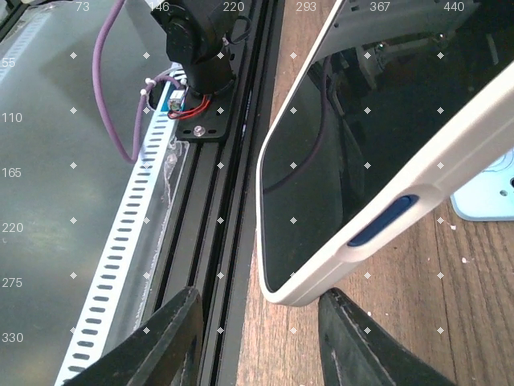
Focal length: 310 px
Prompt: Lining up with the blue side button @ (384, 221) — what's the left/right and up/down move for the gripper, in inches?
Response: About 1.0 in right and 1.6 in up.

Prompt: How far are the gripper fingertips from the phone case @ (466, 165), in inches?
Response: About 2.7 in.

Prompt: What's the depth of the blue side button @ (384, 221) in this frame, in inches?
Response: That's 2.5 in.

